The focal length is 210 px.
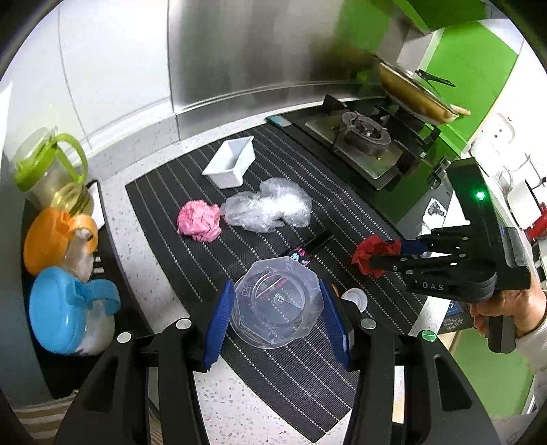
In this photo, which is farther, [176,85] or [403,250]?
[176,85]

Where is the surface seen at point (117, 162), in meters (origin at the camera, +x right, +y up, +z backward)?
(-0.265, 0.116, -0.265)

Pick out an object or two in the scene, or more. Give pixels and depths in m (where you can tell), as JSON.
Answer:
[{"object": "clear plastic container", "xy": [275, 308]}, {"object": "striped mat", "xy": [164, 205], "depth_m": 0.261}, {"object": "pan", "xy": [413, 92], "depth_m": 0.403}, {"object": "white tub", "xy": [232, 163]}]

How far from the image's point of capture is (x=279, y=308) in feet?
0.328

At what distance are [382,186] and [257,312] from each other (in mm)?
334

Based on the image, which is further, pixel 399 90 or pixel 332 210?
pixel 399 90

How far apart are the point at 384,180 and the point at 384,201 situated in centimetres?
5.0

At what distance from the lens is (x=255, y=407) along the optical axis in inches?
6.28

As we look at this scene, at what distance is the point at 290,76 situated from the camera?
38.5cm

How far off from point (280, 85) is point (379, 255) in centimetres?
41.1

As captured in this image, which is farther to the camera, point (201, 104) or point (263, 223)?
point (201, 104)

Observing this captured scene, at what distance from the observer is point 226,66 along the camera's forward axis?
10.92 inches

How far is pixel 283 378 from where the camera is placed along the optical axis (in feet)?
0.594

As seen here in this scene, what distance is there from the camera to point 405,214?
32.2cm

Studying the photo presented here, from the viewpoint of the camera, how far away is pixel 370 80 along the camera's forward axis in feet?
1.887

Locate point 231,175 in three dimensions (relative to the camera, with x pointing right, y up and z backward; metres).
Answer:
(-0.055, 0.071, -0.257)

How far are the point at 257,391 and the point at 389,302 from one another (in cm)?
19.7

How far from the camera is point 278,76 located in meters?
0.366
